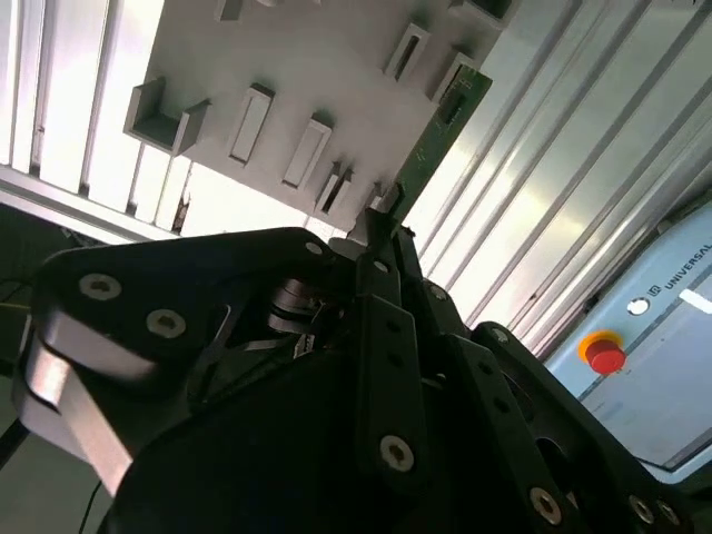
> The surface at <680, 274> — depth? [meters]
0.350 meters.
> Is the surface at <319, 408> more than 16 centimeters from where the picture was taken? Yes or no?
No.
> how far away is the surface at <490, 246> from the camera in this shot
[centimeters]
38.0 centimeters.
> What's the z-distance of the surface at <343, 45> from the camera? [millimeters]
298 millimeters.
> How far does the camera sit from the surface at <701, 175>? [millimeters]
343 millimeters.
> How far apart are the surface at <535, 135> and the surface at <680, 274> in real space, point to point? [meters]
0.164 meters.
